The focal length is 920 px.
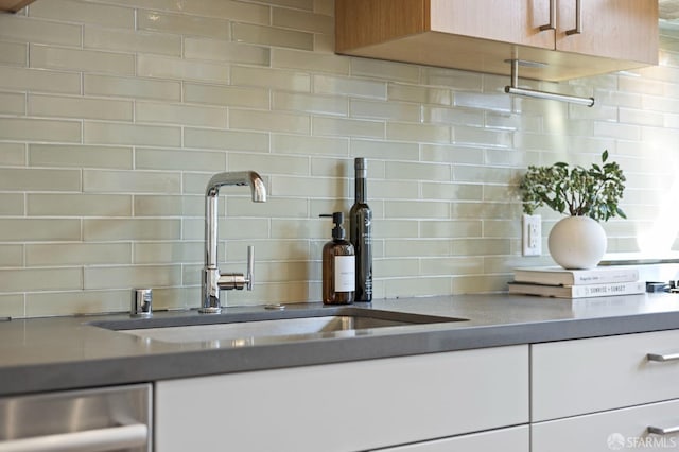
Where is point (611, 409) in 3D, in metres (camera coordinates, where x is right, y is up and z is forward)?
(0.58, -0.39, 1.97)

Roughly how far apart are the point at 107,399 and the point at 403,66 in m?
1.49

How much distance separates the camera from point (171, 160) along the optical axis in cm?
211

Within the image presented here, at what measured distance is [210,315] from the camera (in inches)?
79.4

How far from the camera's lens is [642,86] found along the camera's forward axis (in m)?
3.17

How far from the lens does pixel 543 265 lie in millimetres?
2877

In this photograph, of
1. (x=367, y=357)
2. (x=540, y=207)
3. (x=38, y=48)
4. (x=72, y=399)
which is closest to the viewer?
(x=72, y=399)

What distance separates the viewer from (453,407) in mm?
1708

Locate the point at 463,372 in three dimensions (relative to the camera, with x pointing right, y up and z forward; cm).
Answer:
(23, -27, 172)

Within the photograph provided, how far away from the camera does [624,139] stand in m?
3.10

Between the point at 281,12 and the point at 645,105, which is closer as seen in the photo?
the point at 281,12

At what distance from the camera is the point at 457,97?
8.70ft

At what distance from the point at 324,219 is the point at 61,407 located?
47.2 inches

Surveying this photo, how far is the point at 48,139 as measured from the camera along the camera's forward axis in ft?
6.36

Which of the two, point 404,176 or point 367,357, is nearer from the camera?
point 367,357

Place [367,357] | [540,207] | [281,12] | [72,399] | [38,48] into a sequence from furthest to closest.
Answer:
[540,207]
[281,12]
[38,48]
[367,357]
[72,399]

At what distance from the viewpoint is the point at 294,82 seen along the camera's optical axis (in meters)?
2.31

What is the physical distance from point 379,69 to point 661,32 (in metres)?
1.30

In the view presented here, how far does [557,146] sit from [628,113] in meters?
0.38

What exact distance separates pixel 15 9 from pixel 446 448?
121 centimetres

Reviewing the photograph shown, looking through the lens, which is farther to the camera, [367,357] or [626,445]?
[626,445]

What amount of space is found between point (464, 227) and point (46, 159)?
1.23m

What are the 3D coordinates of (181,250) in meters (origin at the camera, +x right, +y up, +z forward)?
(-0.36, -0.06, 2.13)
